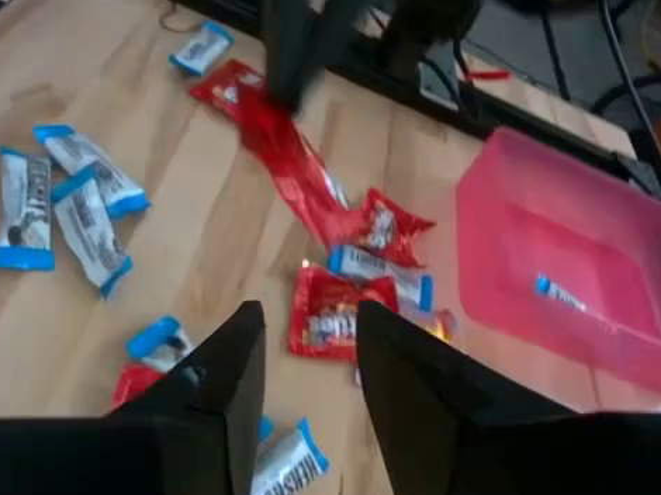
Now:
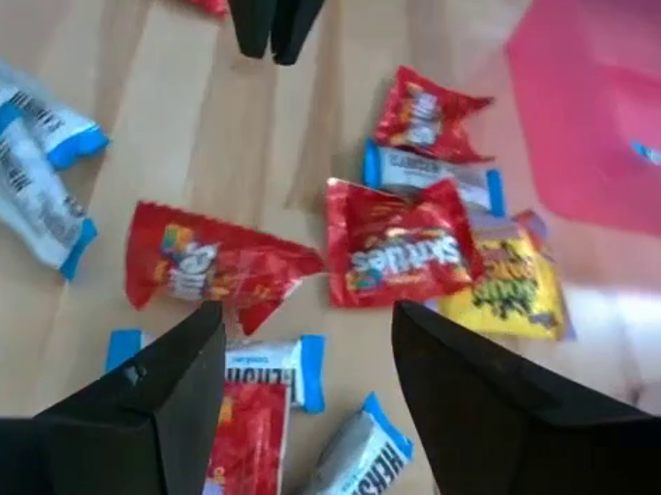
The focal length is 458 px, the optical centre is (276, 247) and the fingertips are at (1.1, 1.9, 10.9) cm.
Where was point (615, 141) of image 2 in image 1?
[508, 271]
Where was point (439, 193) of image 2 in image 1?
[381, 285]
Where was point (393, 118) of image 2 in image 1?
[359, 225]
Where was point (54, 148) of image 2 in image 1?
[112, 203]
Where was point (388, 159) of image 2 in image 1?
[349, 254]
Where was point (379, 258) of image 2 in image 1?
[328, 323]
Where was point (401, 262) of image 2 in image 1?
[343, 329]
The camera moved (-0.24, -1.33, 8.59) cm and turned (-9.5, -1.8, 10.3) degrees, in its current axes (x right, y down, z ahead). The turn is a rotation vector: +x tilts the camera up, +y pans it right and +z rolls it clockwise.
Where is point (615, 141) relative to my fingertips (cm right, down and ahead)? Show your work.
Match in image 1: (508, 271)
Lens distortion: small
With the camera's turn undone = (508, 271) rotated by (9.5, 1.8, -10.3) degrees = (523, 150)
Parallax in x = 523 - 615 = -92 px
Pixels from centre = 523 - 276 = 247 px
Depth = (focal length · move right - pixels from centre · move ahead) / parallax = (458 · (-0.24) - 247 · 8.59) / (-92) = (-109.92 - 2121.73) / (-92) = -2231.65 / (-92) = 24.3 cm
Right of the camera ≈ 18.3 cm
Down from the camera ≈ -5.7 cm
From the fingertips = (right, down, depth) - fingertips = (18.3, -5.7, 24.3) - (1.1, 1.9, 10.9) = (17.2, -7.6, 13.4) cm
Between the fingers? no
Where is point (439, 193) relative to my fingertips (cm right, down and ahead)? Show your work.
Match in image 1: (381, 285)
Lens distortion: small
With the camera's turn undone = (381, 285) rotated by (9.5, 1.8, -10.3) degrees = (395, 188)
Parallax in x = 395 - 439 = -44 px
Pixels from centre = 395 - 276 = 119 px
Depth = (focal length · move right - pixels from centre · move ahead) / parallax = (458 · (-0.24) - 119 · 8.59) / (-44) = (-109.92 - 1022.21) / (-44) = -1132.13 / (-44) = 25.7 cm
Right of the camera = (x - centre x) · depth / focal length = (439 - 276) · 25.7 / 458 = 9.1 cm
Down from the camera = (y - centre y) · depth / focal length = (193 - 247) · 25.7 / 458 = -3.0 cm
From the fingertips = (right, down, depth) - fingertips = (9.1, -3.0, 25.7) - (1.1, 1.9, 10.9) = (8.0, -4.9, 14.8) cm
Between the fingers? no
